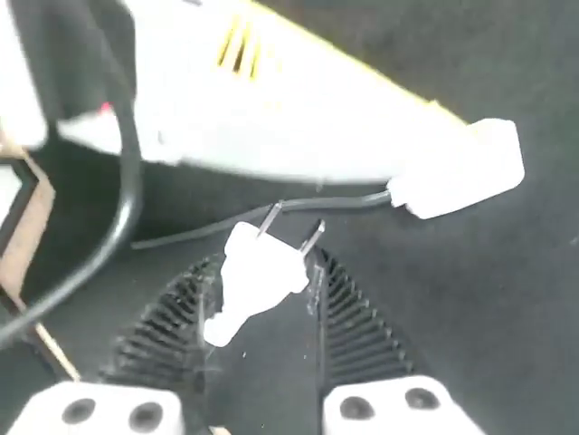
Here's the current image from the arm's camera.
Where along the depth axis is the white socket at (x=462, y=173), counting from the camera? No need to be exact.
Answer:
about 7 in
What's the length of the vector from the surface at (x=479, y=31) to the surface at (x=383, y=268)? No need to be exact.
Answer:
about 5 in
Where along the depth axis is the surface at (x=535, y=212), counting from the camera? No need to be exact.
Answer:
about 8 in
Say whether the surface at (x=411, y=63) is located less than 20 in from the camera that shot this. (yes/no)
Answer:
yes
What's the range from the camera to the surface at (x=14, y=199)? No need to be exact.
Answer:
about 8 in
Could you check if the surface at (x=479, y=31) is closer to the camera than 5.8 in? (yes/no)
Answer:
no
